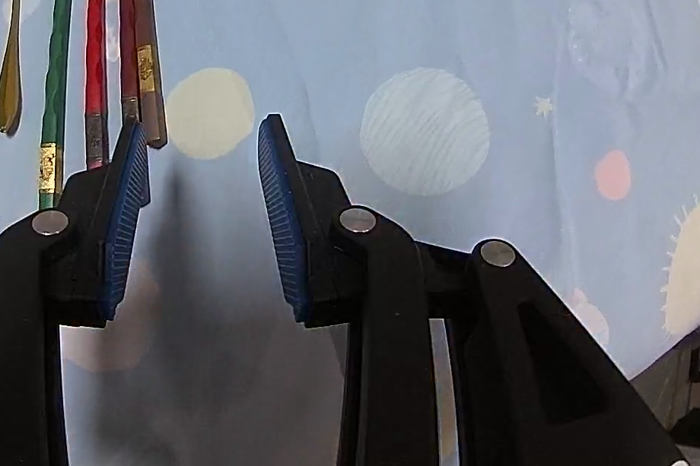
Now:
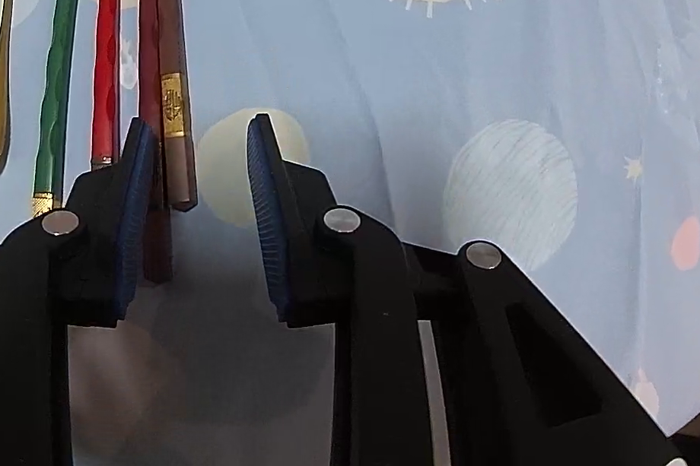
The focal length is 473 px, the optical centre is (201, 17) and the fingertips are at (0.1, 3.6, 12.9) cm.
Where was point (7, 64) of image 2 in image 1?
[17, 50]
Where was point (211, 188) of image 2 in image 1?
[178, 130]
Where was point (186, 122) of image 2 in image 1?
[157, 80]
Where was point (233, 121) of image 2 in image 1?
[193, 79]
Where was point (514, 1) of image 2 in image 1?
out of view
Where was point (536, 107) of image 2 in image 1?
[443, 58]
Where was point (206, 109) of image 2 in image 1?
[172, 71]
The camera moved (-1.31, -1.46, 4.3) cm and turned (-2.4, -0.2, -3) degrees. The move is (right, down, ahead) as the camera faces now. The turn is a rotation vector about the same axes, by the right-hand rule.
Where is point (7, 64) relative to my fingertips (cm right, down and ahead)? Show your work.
Same point in image 1: (17, 50)
Lens distortion: small
Corrected for the turn = (17, 50) rotated by (2.4, 0.2, 3) degrees = (18, 21)
Shift in y = 21 - 64 = -43 px
Pixels from centre = 21 - 17 = 4 px
Depth = (focal length * move down - pixels from centre * move ahead) / shift = (473 * (-1.46) - 4 * 4.3) / (-43) = (-690.58 - 17.2) / (-43) = -707.78 / (-43) = 16.5 cm
Right of the camera ~ -7.2 cm
Down from the camera ~ 1.8 cm
Offset = (right, down, depth) - fingertips = (-7.2, 1.8, 16.5) - (0.1, 3.6, 12.9) = (-7.3, -1.8, 3.6) cm
Would the fingertips close on that exact spot? no
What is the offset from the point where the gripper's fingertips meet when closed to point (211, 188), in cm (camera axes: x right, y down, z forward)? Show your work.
Same point in image 1: (178, 130)
Lens distortion: small
Corrected for the turn = (178, 130) rotated by (2.4, 0.2, 3) degrees = (175, 108)
Shift in y = 108 - 188 = -80 px
Pixels from centre = 108 - 17 = 91 px
Depth = (focal length * move down - pixels from centre * move ahead) / shift = (473 * (-1.46) - 91 * 4.3) / (-80) = (-690.58 - 391.3) / (-80) = -1081.88 / (-80) = 13.5 cm
Right of the camera ~ 0.3 cm
Down from the camera ~ 5.1 cm
Offset = (right, down, depth) - fingertips = (0.3, 5.1, 13.5) - (0.1, 3.6, 12.9) = (0.2, 1.5, 0.6) cm
Would the fingertips close on that exact spot? maybe
